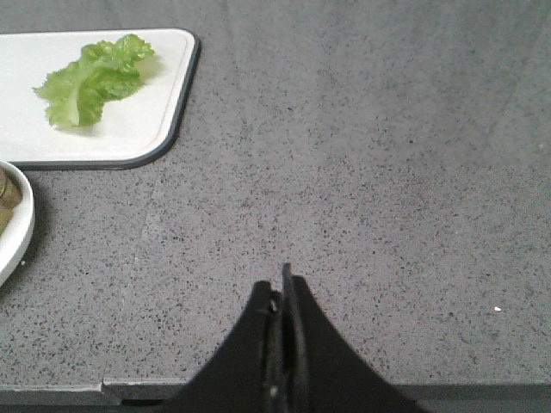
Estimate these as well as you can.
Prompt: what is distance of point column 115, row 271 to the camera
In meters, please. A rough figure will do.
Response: 0.33 m

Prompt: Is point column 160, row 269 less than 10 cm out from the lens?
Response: Nope

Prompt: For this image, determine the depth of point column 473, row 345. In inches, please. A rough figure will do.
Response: 11 in

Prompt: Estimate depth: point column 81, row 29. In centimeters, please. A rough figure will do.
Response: 57 cm

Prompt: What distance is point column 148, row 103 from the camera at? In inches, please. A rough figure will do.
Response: 18 in

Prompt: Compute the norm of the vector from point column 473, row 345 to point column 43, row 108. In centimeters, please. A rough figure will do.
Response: 46 cm

